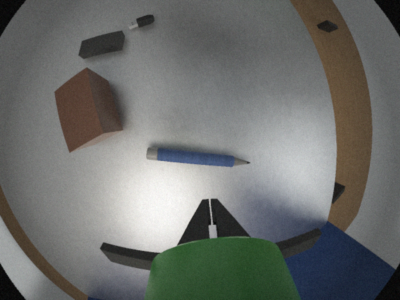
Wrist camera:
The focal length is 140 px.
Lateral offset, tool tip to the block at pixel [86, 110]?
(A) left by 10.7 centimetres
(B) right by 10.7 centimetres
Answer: A
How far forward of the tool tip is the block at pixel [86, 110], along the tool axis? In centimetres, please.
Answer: 0.8 centimetres.
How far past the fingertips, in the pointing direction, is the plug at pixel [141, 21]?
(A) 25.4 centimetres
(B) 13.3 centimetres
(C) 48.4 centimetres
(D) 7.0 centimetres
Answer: D
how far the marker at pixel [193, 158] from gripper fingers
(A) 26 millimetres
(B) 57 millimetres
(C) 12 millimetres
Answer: B
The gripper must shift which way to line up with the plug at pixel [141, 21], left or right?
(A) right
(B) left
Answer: B
